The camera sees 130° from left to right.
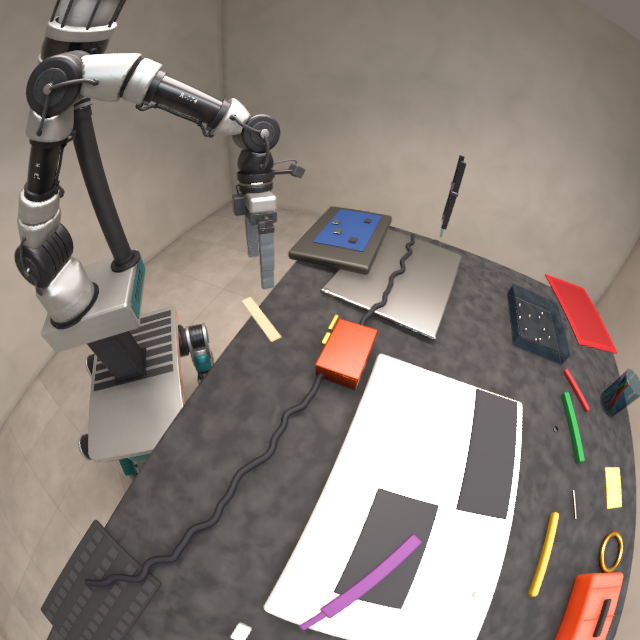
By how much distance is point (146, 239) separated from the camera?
2011mm

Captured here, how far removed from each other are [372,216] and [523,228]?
5.711 feet

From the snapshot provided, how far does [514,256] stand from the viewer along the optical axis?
2.067 meters

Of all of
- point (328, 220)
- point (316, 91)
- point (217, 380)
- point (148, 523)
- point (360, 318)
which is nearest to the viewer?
point (148, 523)

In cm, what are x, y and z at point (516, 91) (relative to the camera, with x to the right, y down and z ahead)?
(139.1, -161.7, 116.5)

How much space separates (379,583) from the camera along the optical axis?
12.85 inches

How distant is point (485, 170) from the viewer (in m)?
1.715

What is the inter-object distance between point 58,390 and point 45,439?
13.84 inches

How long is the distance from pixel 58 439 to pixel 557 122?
3901mm

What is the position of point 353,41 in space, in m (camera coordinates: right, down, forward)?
(0.252, -2.098, 1.366)

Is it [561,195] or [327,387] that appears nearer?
[327,387]

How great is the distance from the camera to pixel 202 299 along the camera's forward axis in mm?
1829

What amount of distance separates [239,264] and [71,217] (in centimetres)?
135.0

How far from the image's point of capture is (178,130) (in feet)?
5.901

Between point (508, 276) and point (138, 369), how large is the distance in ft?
4.599

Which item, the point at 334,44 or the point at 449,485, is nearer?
the point at 449,485

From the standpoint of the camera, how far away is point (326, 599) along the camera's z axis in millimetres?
309

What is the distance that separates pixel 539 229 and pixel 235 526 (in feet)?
8.855

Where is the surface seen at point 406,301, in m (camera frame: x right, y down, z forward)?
(0.252, -0.054, 0.792)

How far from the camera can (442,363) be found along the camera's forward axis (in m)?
0.681

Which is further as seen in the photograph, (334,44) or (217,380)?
(334,44)

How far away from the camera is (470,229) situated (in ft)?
6.941

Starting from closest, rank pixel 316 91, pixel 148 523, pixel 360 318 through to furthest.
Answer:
pixel 148 523
pixel 360 318
pixel 316 91
